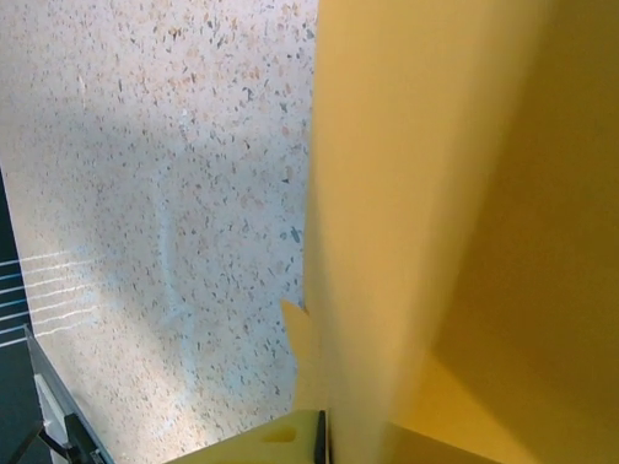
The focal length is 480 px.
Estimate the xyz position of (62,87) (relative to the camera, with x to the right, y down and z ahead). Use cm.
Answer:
(-15.1, -8.8, 30.0)

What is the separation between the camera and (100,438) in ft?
1.385

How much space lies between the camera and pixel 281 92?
0.447 ft

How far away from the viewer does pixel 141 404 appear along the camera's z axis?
0.300m

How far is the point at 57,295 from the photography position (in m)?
0.440

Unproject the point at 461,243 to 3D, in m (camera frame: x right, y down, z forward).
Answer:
(0.031, 0.002, 0.096)

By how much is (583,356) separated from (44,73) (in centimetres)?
35.5

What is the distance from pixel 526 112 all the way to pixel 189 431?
22.5cm

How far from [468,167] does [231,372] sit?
0.137 metres

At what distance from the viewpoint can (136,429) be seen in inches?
12.65

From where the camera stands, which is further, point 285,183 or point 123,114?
point 123,114

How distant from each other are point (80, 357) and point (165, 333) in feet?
0.736

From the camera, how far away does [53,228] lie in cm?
39.8

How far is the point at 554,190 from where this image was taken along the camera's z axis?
8.1 centimetres

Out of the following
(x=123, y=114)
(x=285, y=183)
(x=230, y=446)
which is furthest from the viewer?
(x=123, y=114)

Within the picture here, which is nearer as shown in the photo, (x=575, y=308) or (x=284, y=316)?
(x=575, y=308)

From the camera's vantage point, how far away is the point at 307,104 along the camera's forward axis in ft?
0.422

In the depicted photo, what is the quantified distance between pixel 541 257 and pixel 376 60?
5.4 cm

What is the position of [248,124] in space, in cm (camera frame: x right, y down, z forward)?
(-1.9, -3.3, 15.2)

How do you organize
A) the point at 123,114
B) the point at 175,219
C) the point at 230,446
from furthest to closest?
the point at 123,114 → the point at 175,219 → the point at 230,446

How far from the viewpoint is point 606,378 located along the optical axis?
0.262ft

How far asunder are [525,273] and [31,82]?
38.1cm

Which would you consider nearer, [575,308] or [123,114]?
[575,308]
